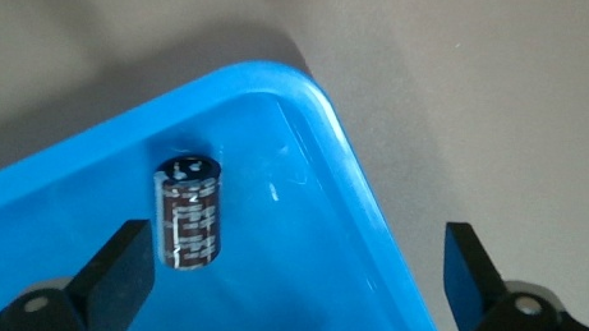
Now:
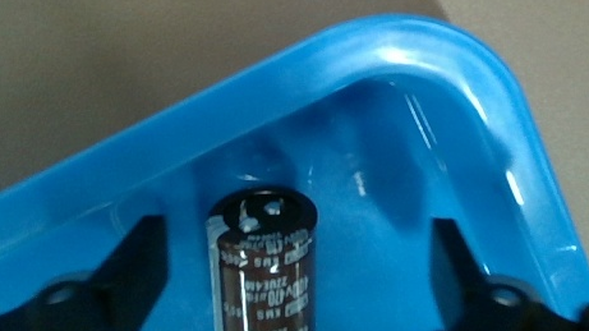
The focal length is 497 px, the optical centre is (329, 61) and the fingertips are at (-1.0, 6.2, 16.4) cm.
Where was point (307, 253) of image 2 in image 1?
[214, 191]
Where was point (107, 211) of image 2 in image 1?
[89, 169]
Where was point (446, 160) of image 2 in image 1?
[303, 144]
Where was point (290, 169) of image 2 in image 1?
[206, 144]
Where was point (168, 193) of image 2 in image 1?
[127, 158]
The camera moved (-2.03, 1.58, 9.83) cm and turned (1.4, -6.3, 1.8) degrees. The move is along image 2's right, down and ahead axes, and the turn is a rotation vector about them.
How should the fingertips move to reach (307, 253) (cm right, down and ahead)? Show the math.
Match in image 1: (214, 191)
Lens distortion: small
Without the rotation = (214, 191) rotated by (-1.4, 6.3, -1.8) degrees = (274, 204)
Disparity in y = 204 - 253 = -49 px
Pixels from centre = 204 - 61 = 143 px
Depth = (focal length × move down - pixels from centre × move ahead) / disparity = (497 × 1.58 - 143 × 9.83) / (-49) = (785.26 - 1405.69) / (-49) = -620.43 / (-49) = 12.7 cm
Right of the camera = (x - centre x) × depth / focal length = (307 - 329) × 12.7 / 497 = -0.6 cm
Down from the camera = (y - centre y) × depth / focal length = (253 - 61) × 12.7 / 497 = 4.9 cm
From the fingertips = (right, down, depth) - fingertips = (-0.6, 4.9, 12.7) - (-1.0, 6.2, 16.4) = (0.4, -1.3, -3.7) cm
Between the fingers? maybe
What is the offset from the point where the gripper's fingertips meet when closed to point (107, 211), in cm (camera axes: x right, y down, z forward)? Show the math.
Match in image 1: (89, 169)
Lens distortion: small
Without the rotation = (89, 169) rotated by (-1.4, 6.3, -1.8) degrees = (156, 183)
Disparity in x = 156 - 107 = 49 px
Pixels from centre = 156 - 329 = -173 px
Depth = (focal length × move right - pixels from centre × move ahead) / disparity = (497 × (-2.03) - (-173) × 9.83) / 49 = (-1008.91 - (-1700.59)) / 49 = 691.68 / 49 = 14.1 cm
Right of the camera = (x - centre x) × depth / focal length = (107 - 329) × 14.1 / 497 = -6.3 cm
Down from the camera = (y - centre y) × depth / focal length = (211 - 61) × 14.1 / 497 = 4.3 cm
From the fingertips = (right, down, depth) - fingertips = (-6.3, 4.3, 14.1) - (-1.0, 6.2, 16.4) = (-5.3, -1.9, -2.3) cm
Between the fingers? no
